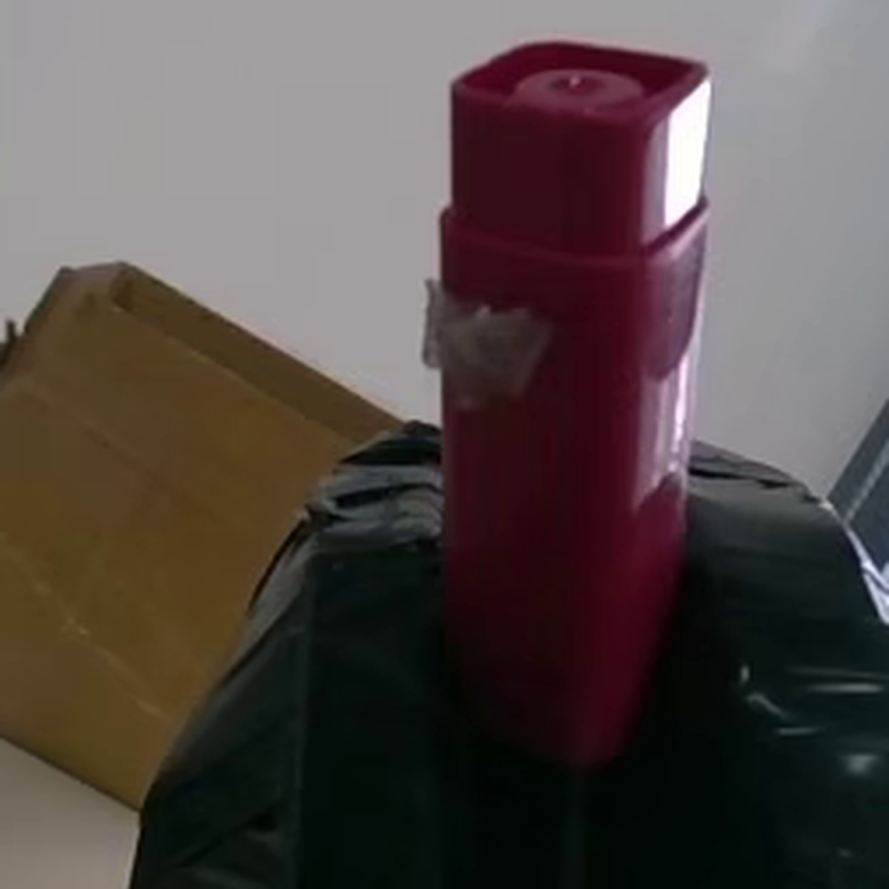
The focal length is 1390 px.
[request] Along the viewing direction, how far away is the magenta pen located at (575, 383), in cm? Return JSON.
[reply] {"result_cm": 5.9}
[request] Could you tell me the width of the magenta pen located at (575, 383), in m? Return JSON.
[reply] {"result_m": 0.011}
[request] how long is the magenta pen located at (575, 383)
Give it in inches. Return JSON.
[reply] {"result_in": 1.3}
